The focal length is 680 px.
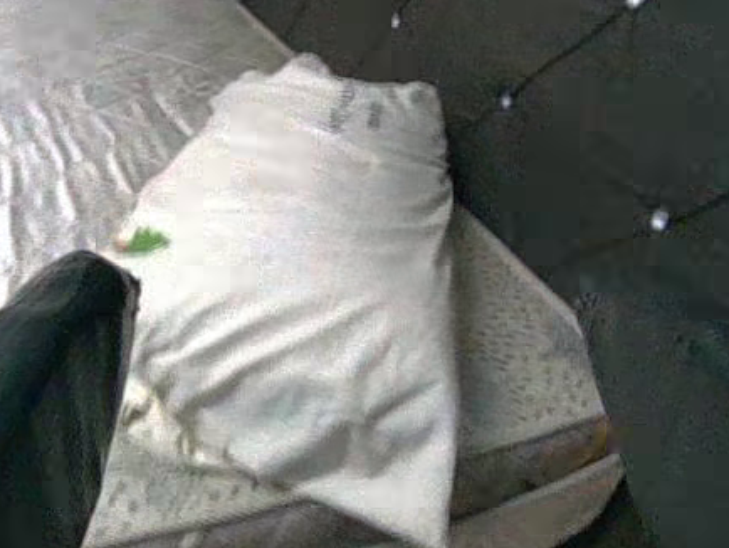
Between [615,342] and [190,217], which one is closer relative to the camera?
[615,342]

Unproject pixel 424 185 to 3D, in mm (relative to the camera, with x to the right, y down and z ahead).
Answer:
(61, -92, 717)

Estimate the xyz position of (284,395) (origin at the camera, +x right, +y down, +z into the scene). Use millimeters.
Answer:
(-61, 91, 514)

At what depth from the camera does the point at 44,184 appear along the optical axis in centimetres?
82.0

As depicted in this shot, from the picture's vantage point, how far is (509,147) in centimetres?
88.1

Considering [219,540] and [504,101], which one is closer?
[219,540]

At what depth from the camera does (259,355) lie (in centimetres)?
51.4

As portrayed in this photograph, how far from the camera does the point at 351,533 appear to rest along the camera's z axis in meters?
0.569

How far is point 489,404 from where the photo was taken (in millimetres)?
671

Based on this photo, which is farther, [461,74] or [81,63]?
[81,63]

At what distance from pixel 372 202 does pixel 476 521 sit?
0.311 m

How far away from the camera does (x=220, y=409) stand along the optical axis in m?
0.526

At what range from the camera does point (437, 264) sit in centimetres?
61.7

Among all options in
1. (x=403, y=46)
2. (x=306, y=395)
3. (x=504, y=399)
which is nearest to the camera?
(x=306, y=395)

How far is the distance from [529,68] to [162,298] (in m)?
0.544

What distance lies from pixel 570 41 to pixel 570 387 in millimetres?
382

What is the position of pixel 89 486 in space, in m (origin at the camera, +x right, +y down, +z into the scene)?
(-0.033, 0.026, 0.081)

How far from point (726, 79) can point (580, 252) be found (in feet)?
0.786

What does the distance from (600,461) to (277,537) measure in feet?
1.171

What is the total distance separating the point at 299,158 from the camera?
26.07 inches

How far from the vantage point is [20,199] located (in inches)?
30.87

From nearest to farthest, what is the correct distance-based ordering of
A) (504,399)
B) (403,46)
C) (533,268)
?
(504,399) < (533,268) < (403,46)

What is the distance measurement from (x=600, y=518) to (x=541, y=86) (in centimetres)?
50.6
